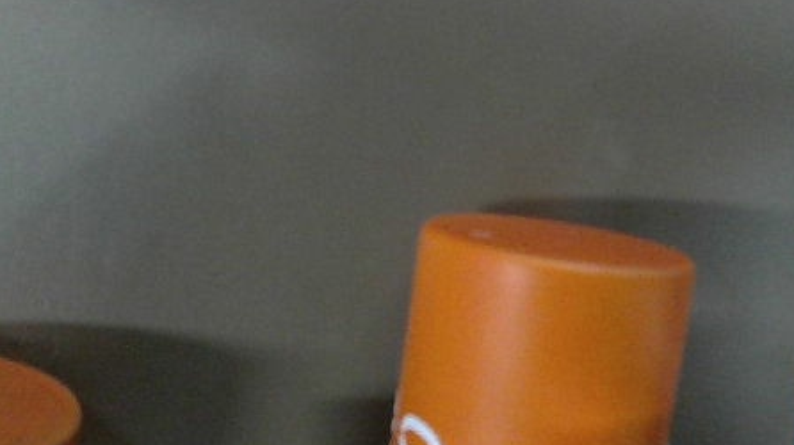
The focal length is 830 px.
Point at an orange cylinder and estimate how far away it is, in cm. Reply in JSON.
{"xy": [547, 326], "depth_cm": 11.6}
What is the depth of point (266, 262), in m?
0.16
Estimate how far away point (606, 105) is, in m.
0.16
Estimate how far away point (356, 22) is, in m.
0.16
